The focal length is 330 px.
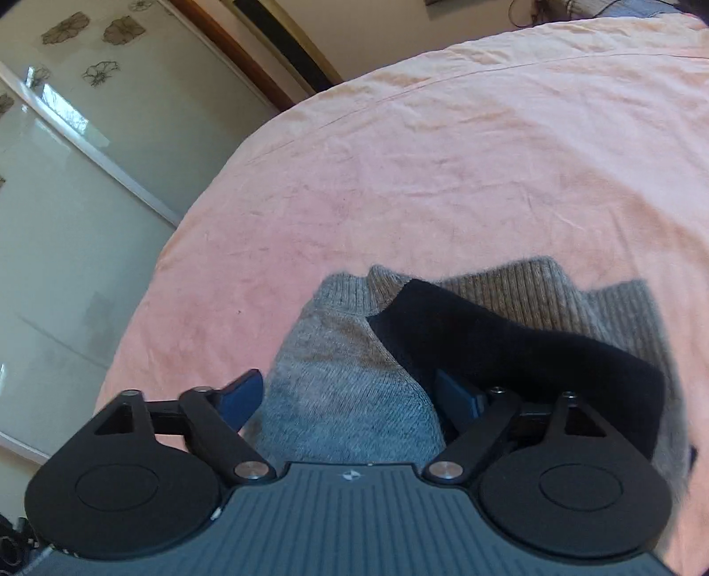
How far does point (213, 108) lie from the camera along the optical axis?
100.7 cm

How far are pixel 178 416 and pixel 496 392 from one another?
0.09 m

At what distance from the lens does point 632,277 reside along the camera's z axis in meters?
0.12

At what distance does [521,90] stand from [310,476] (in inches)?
12.74

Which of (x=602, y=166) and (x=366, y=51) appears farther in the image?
(x=366, y=51)

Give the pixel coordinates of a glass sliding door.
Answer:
(66, 221)

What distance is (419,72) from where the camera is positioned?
1.173 feet

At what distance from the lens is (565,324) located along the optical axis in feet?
0.32

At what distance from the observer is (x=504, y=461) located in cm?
5.7

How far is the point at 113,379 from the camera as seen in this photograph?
432mm

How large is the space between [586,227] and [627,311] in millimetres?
59

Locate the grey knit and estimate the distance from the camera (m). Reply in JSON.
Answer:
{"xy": [341, 381], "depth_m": 0.134}

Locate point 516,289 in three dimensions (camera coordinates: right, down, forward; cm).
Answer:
(6.3, -0.2, 11.5)

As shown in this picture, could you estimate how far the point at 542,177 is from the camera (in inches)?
6.89

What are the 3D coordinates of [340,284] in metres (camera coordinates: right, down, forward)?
(-0.006, -0.007, 0.179)

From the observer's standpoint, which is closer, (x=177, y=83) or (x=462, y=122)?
(x=462, y=122)

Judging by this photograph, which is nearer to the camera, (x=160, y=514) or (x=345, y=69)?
(x=160, y=514)

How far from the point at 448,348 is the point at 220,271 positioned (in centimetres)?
30.9

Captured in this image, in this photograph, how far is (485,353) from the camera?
0.11 m

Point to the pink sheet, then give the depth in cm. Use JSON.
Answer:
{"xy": [443, 155], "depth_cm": 24.1}
